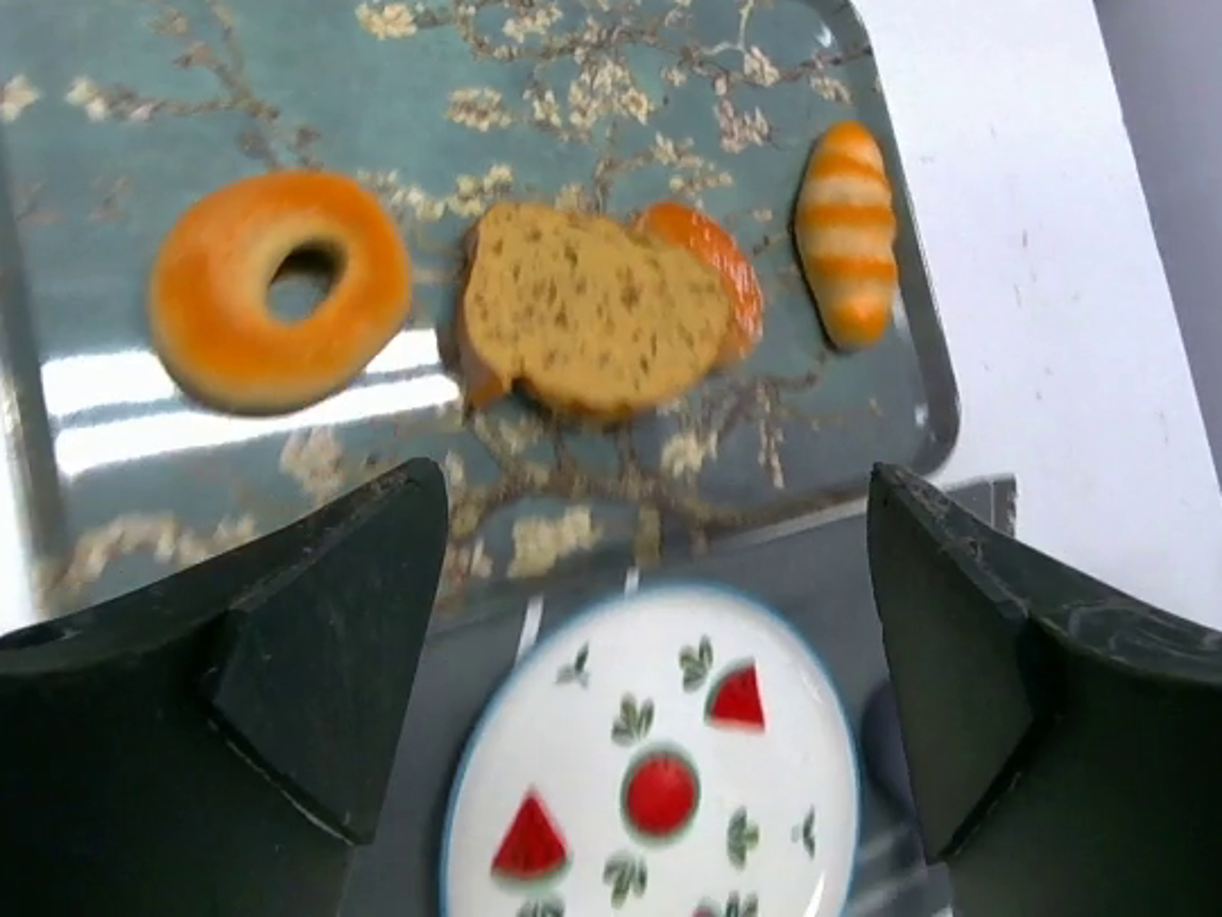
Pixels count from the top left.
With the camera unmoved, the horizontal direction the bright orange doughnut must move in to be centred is right.
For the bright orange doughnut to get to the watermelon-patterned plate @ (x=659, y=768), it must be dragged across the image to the right.
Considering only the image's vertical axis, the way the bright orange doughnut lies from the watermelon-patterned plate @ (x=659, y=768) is up.
